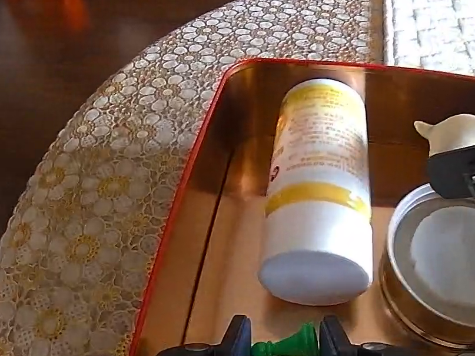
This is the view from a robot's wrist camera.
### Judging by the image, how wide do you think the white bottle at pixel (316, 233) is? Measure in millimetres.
42 millimetres

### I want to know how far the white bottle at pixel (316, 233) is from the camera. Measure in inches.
6.3 inches

